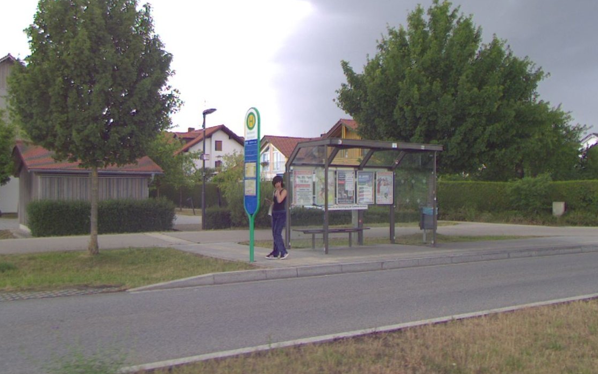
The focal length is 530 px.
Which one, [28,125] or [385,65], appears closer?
[28,125]

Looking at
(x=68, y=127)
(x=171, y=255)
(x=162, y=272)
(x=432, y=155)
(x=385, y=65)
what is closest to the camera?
(x=162, y=272)

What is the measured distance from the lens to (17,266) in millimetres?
10268

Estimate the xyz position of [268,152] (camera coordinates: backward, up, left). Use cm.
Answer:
(-5823, 371, 354)

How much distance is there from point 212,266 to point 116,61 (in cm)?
456

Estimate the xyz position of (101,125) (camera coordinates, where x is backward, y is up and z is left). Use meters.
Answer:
(-10.60, 1.24, 4.13)

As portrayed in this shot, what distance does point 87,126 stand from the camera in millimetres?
10374

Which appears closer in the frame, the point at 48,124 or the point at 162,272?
the point at 162,272

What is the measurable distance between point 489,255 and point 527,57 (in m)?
6.63

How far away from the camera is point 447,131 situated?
16287mm

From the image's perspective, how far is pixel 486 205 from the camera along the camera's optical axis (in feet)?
101

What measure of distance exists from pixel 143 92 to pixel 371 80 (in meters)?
7.65

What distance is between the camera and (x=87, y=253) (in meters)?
11.3

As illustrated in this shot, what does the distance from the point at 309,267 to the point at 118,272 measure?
3.57 meters

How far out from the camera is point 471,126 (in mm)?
15473

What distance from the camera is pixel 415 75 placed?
50.7ft

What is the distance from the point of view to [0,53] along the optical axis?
31550 millimetres

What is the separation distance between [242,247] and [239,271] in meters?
3.27

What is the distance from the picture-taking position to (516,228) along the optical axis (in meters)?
20.2

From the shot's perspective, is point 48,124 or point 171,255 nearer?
point 48,124

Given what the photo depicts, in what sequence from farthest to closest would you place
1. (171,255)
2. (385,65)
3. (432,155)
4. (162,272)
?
1. (385,65)
2. (432,155)
3. (171,255)
4. (162,272)

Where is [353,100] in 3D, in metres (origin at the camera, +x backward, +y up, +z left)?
(-17.00, 2.59, -1.63)

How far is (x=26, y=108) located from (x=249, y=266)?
5.81m
